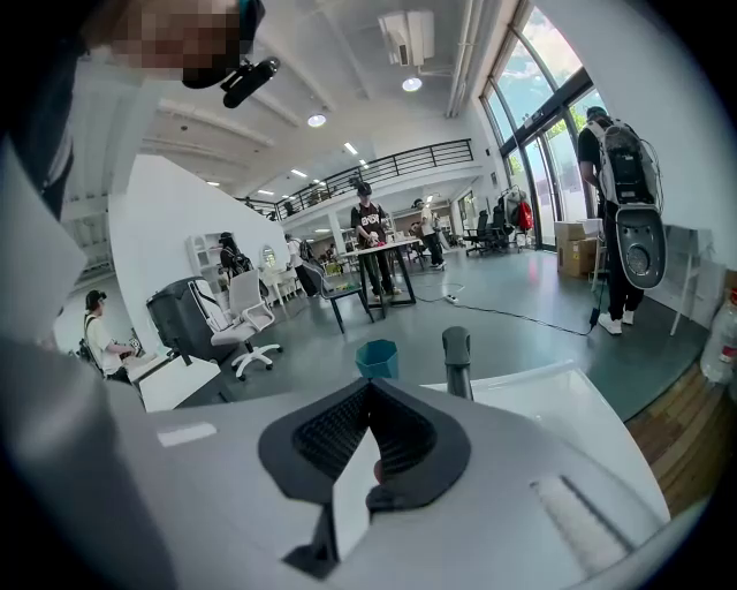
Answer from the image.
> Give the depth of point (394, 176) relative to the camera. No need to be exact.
478 centimeters
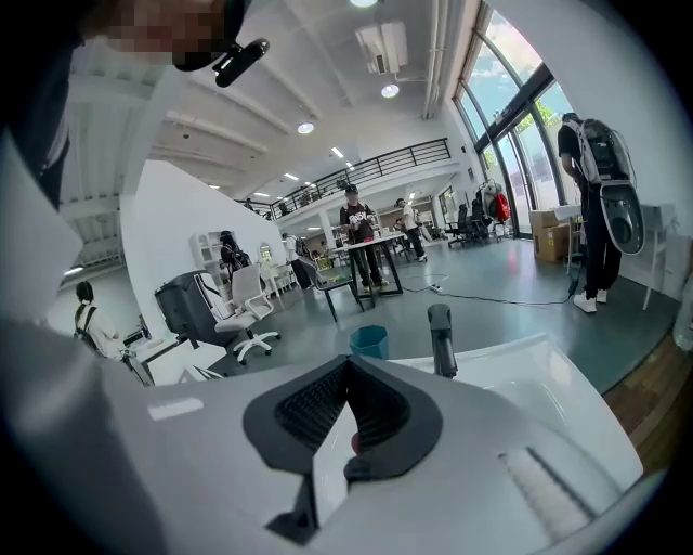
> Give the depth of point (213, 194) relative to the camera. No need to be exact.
290 centimeters
